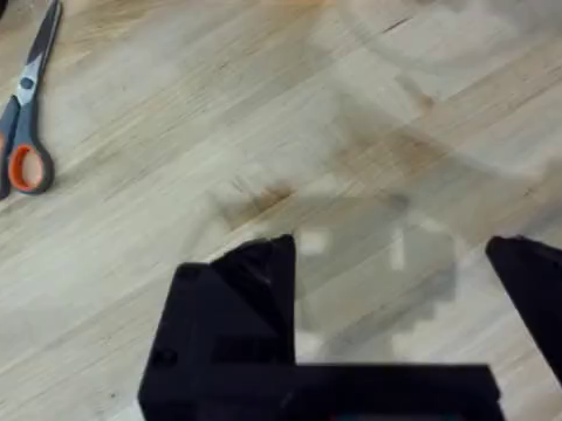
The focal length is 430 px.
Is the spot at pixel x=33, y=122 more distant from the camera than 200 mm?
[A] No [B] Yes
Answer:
B
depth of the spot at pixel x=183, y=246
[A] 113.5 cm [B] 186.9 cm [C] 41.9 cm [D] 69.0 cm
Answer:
C
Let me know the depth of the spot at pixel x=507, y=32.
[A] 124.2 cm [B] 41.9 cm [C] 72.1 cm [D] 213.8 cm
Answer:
B
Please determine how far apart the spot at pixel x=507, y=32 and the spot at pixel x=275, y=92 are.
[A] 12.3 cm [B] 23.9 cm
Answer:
B
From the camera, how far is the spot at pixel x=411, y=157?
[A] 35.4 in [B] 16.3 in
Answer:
B
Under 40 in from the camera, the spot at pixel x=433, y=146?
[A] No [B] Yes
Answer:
B
